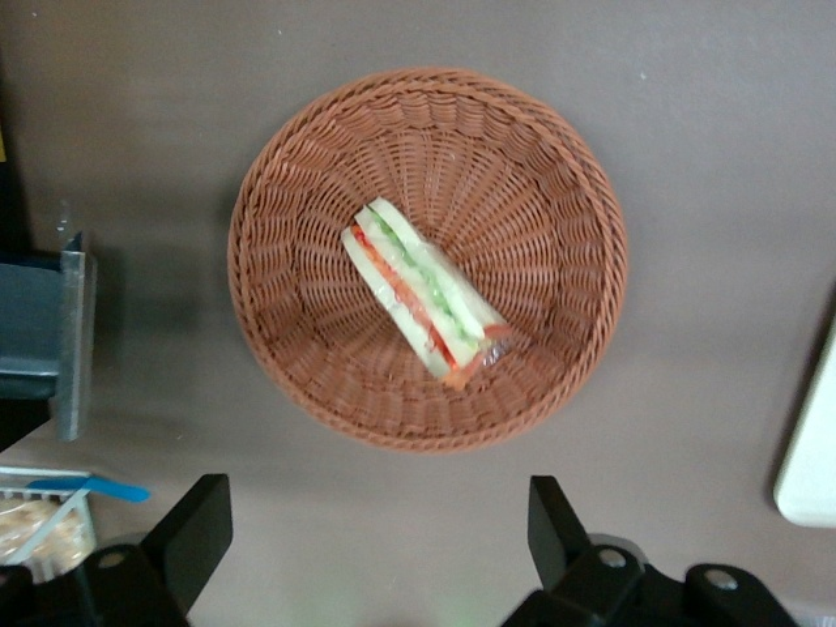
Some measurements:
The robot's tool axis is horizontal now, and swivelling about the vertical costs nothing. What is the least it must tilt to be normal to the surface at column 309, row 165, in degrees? 27
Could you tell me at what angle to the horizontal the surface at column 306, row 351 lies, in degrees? 58
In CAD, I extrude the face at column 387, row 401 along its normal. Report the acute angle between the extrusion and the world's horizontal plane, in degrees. 33
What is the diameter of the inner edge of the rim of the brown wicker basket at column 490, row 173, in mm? 275
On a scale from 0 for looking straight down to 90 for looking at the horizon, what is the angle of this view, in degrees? 21
